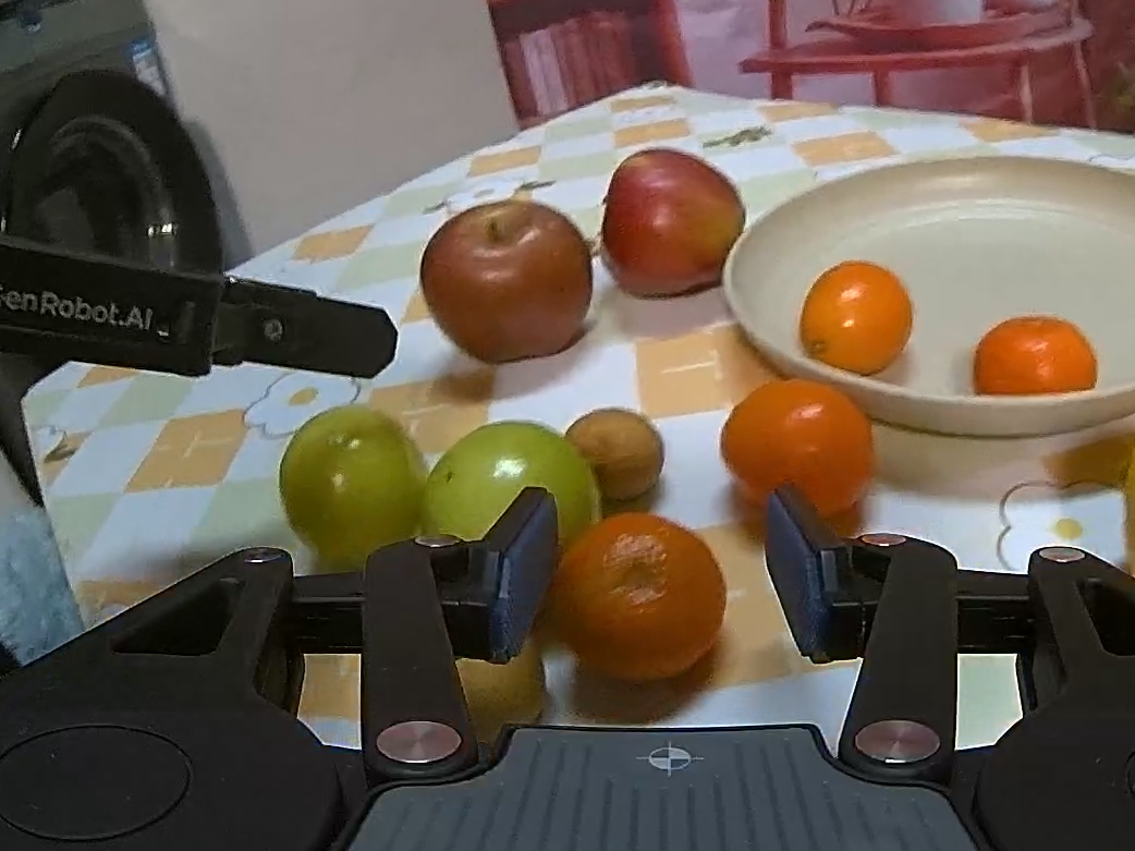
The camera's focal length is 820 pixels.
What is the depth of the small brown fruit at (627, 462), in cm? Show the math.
Real size ≈ 2.9 cm
Endpoints: (598, 408), (646, 497)
Size in pixels = sqrt((646 - 598)^2 + (497 - 408)^2) = 101 px
Depth = focal length * real size / size in pixels = 820 * 2.9 / 101 = 23.5 cm
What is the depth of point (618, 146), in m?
0.570
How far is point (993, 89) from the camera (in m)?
0.945
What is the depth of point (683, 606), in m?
0.138
